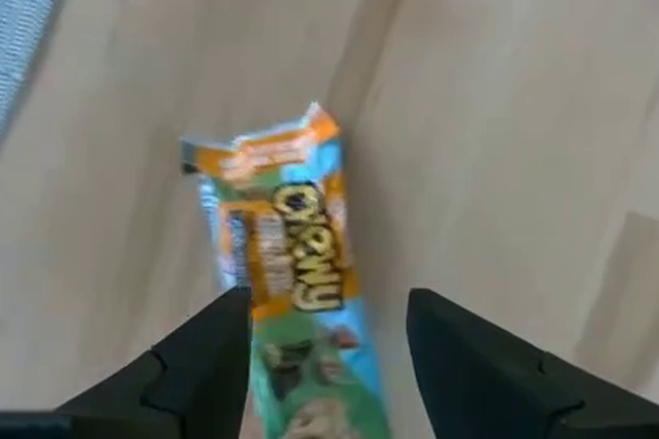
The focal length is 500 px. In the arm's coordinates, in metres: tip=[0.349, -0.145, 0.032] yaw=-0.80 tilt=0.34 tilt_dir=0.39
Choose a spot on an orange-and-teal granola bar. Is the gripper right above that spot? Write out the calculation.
Orange-and-teal granola bar: pixel (289, 239)
Where the gripper would land: (328, 306)
Gap right in the image: about -0.009 m
Gap up in the image: about 0.016 m
Image right, in the arm's axes = (cos(yaw), sin(yaw)) = (cos(-0.80), sin(-0.80)) = (0.697, -0.717)
Image up, in the arm's axes = (-sin(yaw), cos(yaw)) = (0.717, 0.697)
Move = gap right * image right + gap up * image up = -0.009 * (0.697, -0.717) + 0.016 * (0.717, 0.697) = (0.005, 0.018) m
Goal = tip + move = (0.349, -0.145) + (0.005, 0.018) = (0.354, -0.127) m
Length of the move = sqrt(0.005^2 + 0.018^2) = 0.019 m
Lined up (within 0.02 m)? 0.019 < 0.02, so yes
